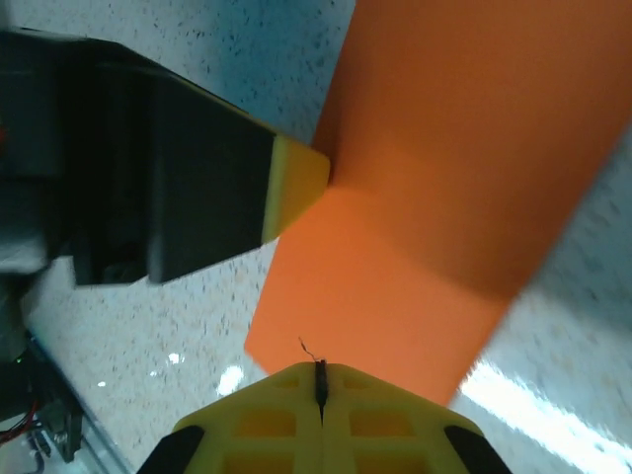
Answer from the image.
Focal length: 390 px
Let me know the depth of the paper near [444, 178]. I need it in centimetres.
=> 12.7 centimetres
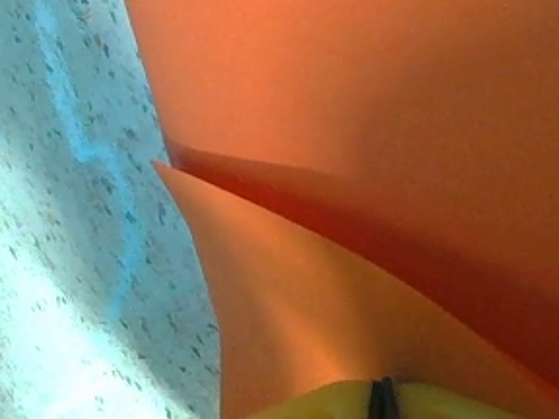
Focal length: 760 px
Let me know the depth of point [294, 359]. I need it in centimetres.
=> 10.9 centimetres
